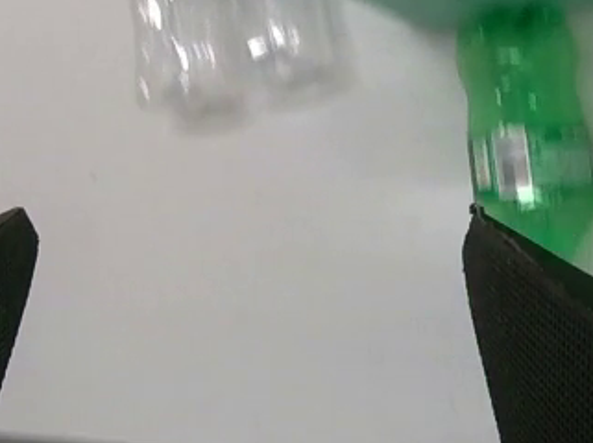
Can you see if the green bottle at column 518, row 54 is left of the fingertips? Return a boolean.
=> False
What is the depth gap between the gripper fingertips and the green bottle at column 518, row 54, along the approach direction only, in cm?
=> 18.9 centimetres
